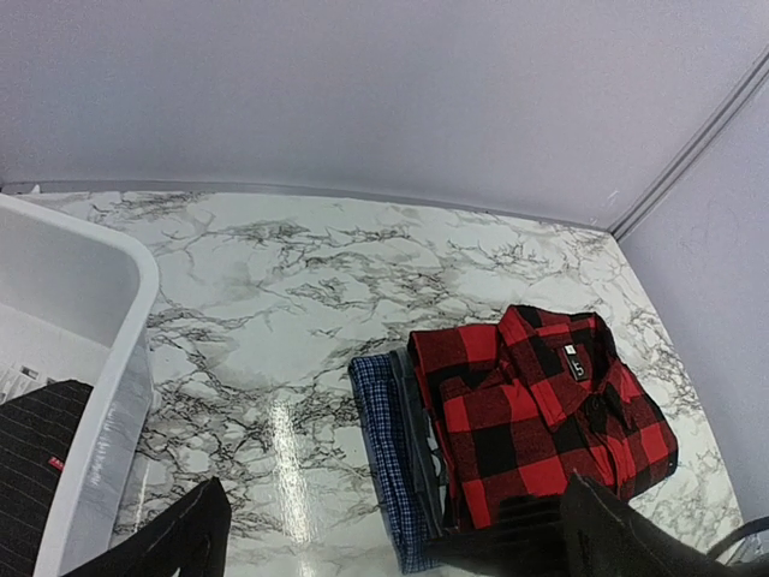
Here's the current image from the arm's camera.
**Question:** Forward gap along the tool axis between gripper tips and the blue plaid shirt at (373, 378)? No need to be exact. Tell me briefly.
**Answer:** 260 mm in the pointing direction.

**Question:** Sideways, where's the red check shirt at (532, 397) compared to the fingertips? No need to be exact. Tell me briefly.
**Answer:** Maybe 113 mm to the right.

**Question:** Tell me the distance from the camera to the red check shirt at (532, 397). No need to be exact. Tell me briefly.
**Answer:** Roughly 310 mm.

**Question:** Does the blue plaid shirt at (373, 378) lie on the left-hand or right-hand side of the gripper? Tell me briefly.
**Answer:** Left.

**Question:** how far forward along the gripper's pointing direction is the dark striped cloth at (49, 420) relative to the finger tips
No need to be exact. Tell me briefly.
**Answer:** It's 92 mm.

